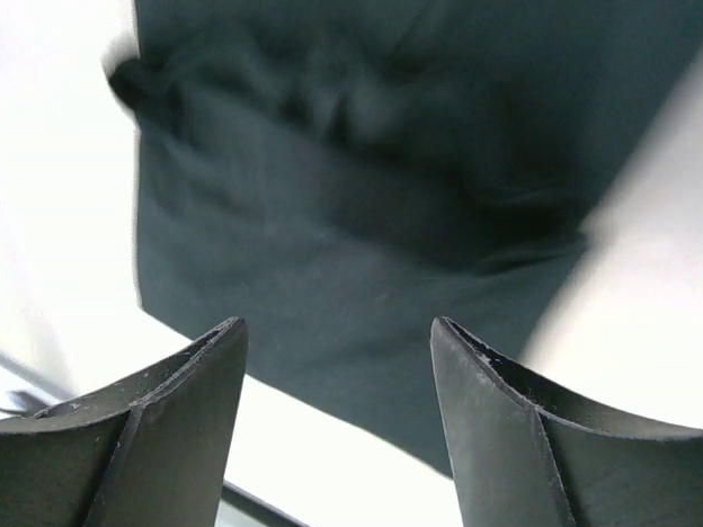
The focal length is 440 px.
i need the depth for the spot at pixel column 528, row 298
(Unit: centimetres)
20.1 cm
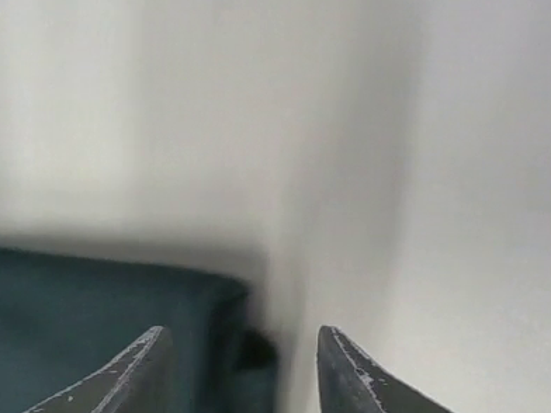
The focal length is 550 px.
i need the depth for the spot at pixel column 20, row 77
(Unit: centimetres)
22.9 cm
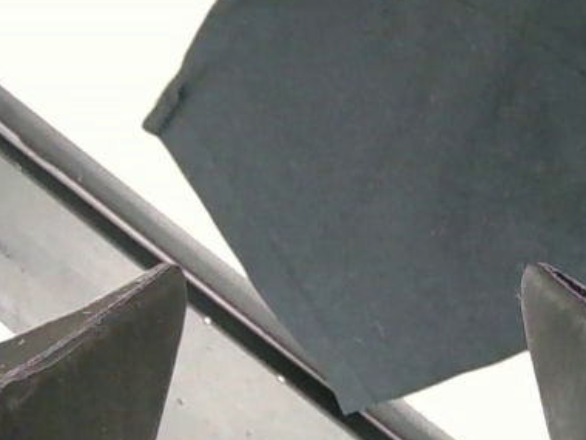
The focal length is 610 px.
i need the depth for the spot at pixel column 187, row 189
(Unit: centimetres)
32.9 cm
